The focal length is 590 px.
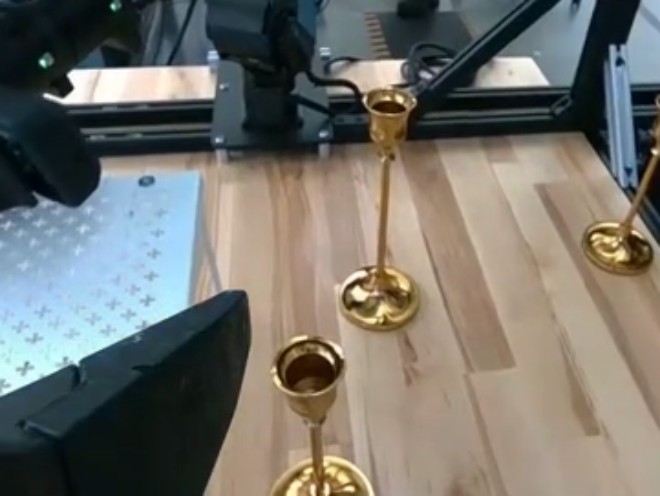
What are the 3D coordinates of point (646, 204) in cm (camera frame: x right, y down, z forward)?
(33.2, -4.6, 58.2)

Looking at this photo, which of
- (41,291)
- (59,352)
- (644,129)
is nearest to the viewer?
(59,352)

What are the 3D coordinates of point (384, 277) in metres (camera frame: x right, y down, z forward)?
(0.048, 0.025, 0.506)

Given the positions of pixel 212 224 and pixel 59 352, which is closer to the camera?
pixel 59 352

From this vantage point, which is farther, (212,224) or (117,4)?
(212,224)

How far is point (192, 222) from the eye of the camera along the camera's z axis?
1.172ft

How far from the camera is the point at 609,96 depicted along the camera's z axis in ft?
2.04

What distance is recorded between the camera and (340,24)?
2739 mm

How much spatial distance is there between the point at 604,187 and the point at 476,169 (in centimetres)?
14.1

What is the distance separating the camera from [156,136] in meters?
0.66

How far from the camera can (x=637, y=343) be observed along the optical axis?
465 mm

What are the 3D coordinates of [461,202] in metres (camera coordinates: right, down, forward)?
(0.136, -0.047, 0.596)

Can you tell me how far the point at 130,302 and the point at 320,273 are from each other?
0.24 meters

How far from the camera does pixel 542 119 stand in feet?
2.21

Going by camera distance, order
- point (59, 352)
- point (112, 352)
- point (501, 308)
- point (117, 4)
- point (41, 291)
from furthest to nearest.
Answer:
point (501, 308) > point (117, 4) > point (41, 291) > point (59, 352) > point (112, 352)

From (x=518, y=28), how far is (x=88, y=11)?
41.8 centimetres

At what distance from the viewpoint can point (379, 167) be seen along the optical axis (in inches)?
25.16

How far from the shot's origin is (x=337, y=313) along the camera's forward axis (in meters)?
0.50

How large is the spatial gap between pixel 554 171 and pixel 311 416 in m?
0.47

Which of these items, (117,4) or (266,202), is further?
(266,202)

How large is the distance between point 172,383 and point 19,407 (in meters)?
0.02

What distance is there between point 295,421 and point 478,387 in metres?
0.14

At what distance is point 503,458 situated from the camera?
15.88 inches
